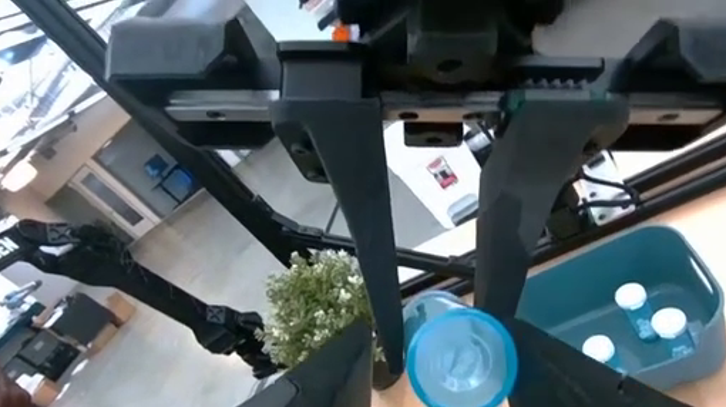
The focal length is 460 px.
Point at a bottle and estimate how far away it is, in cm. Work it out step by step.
Location: (460, 345)
Edges: (405, 356), (515, 350)
Apparent size = sqrt((515 - 405)^2 + (356 - 350)^2) = 110 px
True size ≈ 2.2 cm
Depth = focal length * true size / apparent size = 460 * 2.2 / 110 = 9.2 cm
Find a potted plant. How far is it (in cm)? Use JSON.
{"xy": [318, 293], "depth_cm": 56.1}
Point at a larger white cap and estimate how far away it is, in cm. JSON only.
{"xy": [668, 319], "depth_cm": 39.2}
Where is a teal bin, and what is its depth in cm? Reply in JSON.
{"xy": [567, 303], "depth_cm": 52.0}
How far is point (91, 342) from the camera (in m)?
4.505
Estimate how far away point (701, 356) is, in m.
0.378
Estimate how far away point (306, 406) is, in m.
0.064
